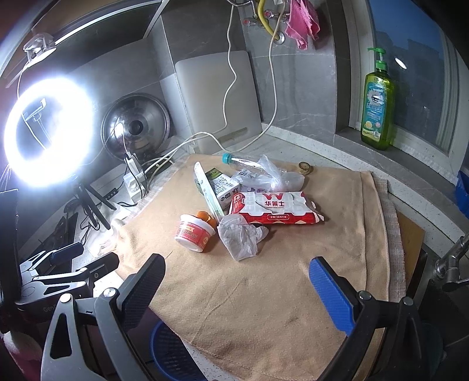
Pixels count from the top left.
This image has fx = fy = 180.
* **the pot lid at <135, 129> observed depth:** 59.6 centimeters.
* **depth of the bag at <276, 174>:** 38.9 centimeters.
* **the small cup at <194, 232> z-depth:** 30.4 centimeters.
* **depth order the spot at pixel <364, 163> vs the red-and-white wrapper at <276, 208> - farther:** The spot at pixel <364, 163>.
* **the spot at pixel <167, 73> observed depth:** 47.8 centimeters.
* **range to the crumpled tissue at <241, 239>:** 29.0 centimeters.
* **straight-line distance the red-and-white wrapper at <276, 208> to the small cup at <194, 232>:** 15.4 centimeters.
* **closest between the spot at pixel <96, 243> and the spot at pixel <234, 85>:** The spot at pixel <96, 243>.
